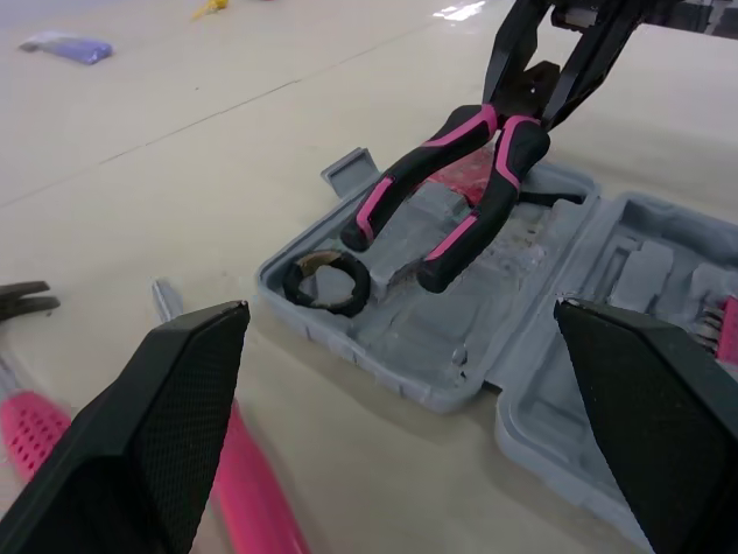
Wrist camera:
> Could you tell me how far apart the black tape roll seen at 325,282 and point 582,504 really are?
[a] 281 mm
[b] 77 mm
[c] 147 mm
c
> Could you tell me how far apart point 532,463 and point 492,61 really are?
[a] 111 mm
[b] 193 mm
b
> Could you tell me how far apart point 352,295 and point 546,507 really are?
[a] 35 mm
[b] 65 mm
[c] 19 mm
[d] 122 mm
d
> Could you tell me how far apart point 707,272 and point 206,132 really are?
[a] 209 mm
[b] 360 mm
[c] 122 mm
b
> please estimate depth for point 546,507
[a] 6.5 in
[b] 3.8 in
a
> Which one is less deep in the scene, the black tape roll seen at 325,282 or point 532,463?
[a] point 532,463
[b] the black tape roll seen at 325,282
a
